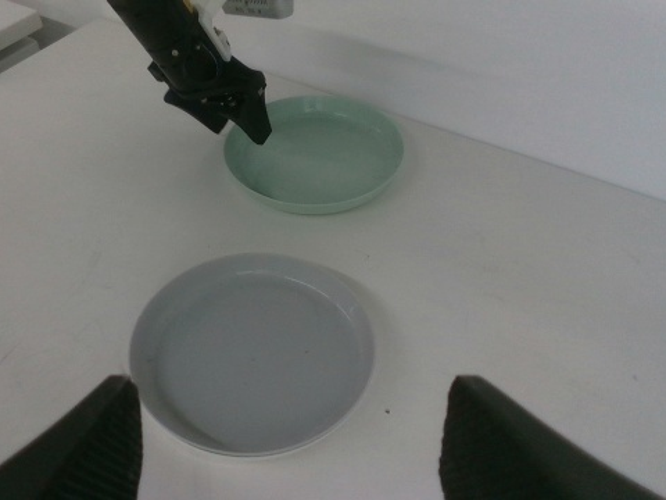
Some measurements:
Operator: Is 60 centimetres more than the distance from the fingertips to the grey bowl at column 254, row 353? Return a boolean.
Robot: true
